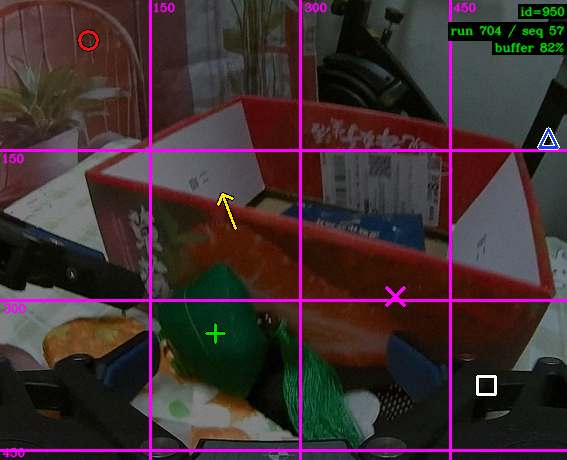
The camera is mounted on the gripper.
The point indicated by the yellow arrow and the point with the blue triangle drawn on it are 78 centimeters apart.
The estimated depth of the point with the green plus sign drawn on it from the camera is 19 centimeters.
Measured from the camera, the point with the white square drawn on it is 7 centimeters away.
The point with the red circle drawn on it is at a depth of 55 centimeters.
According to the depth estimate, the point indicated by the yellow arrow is 40 centimeters from the camera.
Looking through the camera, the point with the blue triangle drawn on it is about 73 centimeters away.
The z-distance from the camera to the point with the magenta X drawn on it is 18 centimeters.
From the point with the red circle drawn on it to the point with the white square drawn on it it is 72 centimeters.
